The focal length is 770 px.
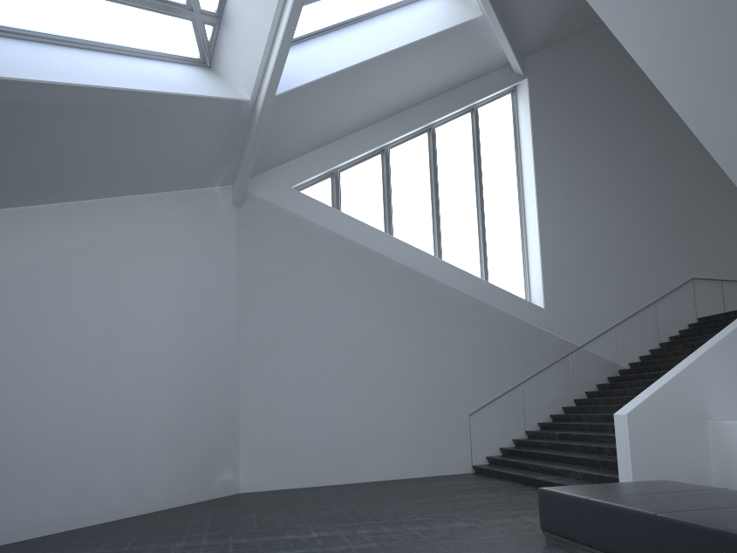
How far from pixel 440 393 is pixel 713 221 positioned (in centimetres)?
1032

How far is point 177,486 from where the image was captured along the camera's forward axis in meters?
12.8

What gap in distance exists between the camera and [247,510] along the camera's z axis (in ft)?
38.8

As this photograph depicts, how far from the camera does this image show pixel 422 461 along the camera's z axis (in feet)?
53.7

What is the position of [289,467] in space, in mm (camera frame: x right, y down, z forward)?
(-1552, 3747, 15073)

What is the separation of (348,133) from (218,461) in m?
7.44

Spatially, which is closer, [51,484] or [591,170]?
[51,484]

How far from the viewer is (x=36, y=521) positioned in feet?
32.8

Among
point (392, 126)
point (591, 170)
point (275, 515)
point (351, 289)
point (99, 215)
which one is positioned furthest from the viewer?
point (591, 170)

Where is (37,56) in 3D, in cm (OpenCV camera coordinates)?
(-418, -279, 994)

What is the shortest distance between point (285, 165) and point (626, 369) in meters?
9.63

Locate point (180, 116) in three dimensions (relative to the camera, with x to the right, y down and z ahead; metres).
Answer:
(-2.96, -2.53, 12.35)

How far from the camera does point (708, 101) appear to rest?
38.6 feet

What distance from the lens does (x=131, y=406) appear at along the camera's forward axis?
1196 centimetres

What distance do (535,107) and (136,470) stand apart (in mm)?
13035

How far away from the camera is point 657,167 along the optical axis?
69.1 ft

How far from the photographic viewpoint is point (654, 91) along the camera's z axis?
848 inches

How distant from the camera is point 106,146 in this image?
1128 centimetres

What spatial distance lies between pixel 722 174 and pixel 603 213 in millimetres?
4956

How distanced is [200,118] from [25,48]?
3.32 metres

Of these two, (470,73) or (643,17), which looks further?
(470,73)

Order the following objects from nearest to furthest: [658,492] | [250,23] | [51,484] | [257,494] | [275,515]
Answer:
[658,492]
[51,484]
[275,515]
[250,23]
[257,494]

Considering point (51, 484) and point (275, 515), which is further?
point (275, 515)
